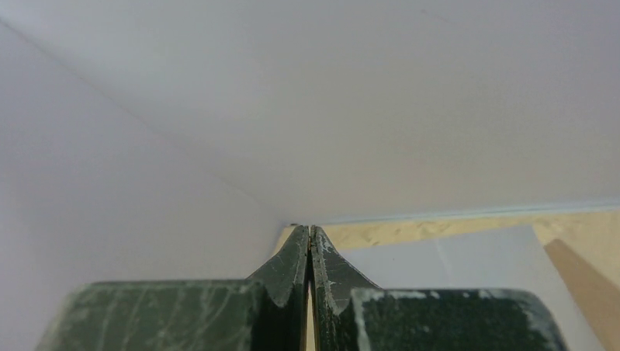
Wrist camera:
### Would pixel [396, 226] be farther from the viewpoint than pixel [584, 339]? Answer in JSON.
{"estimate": true}

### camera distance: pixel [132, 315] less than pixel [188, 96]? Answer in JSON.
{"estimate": true}

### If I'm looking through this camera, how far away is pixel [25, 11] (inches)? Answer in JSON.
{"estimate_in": 26.3}

